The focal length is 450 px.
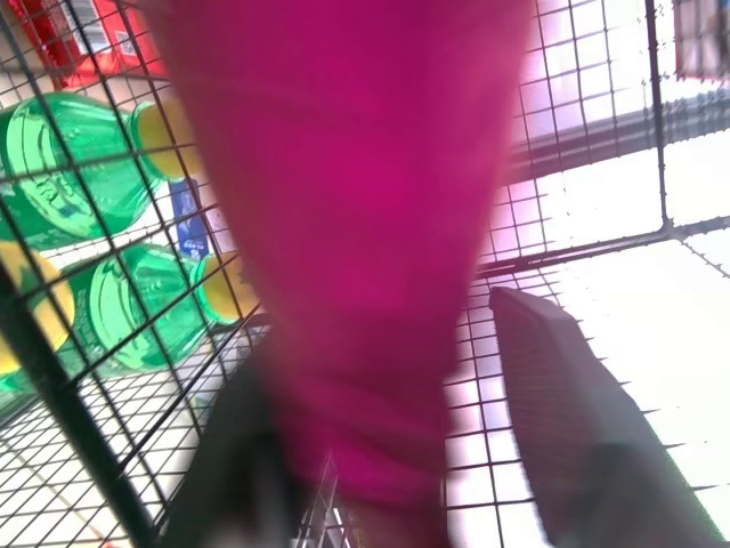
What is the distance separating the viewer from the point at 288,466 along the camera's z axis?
0.07 metres

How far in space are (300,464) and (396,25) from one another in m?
0.07

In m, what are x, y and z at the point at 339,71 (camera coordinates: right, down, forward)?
(-0.004, -0.033, 0.074)

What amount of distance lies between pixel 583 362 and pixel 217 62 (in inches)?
3.02

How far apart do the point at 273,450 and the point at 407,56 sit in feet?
0.21

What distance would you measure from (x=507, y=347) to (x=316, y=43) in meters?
0.06

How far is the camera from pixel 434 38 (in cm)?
7.2

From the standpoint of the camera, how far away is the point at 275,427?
65 mm

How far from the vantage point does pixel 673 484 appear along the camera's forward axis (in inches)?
2.34

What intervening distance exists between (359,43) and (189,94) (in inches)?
1.19

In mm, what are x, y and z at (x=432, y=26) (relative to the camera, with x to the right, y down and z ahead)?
(11, -39, 71)

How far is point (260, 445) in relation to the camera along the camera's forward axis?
6.4 cm

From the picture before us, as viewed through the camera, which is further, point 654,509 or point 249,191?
point 249,191

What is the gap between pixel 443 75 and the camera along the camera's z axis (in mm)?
75

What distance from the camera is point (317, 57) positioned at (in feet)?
0.24

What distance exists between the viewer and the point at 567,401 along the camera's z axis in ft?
0.22

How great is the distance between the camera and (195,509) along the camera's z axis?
0.204 ft

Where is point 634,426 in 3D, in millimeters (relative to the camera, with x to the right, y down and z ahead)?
(39, 22, 63)

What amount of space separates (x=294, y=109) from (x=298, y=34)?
0.01 metres
